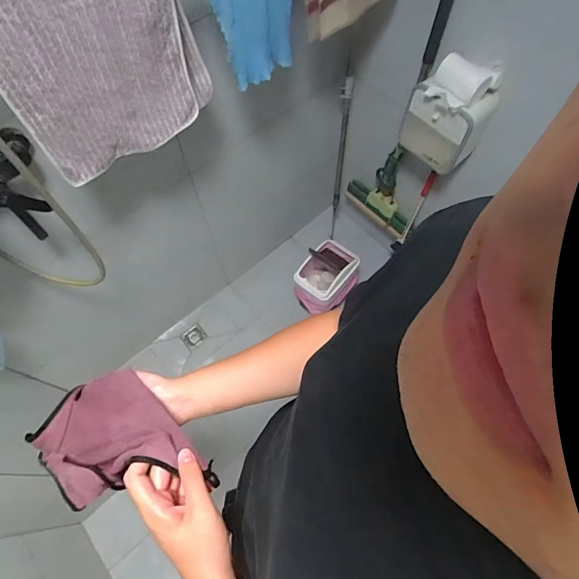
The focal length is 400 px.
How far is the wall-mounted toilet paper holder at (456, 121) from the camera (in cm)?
108.7
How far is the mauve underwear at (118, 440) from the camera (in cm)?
51.2
